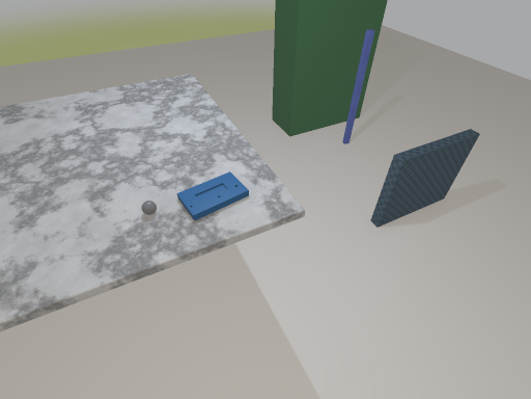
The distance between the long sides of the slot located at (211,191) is 32 millimeters.
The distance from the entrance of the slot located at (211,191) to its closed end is 6 millimeters.
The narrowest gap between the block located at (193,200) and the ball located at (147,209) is 66 millimeters.
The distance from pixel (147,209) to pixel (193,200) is 124 millimeters.
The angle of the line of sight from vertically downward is 47°.
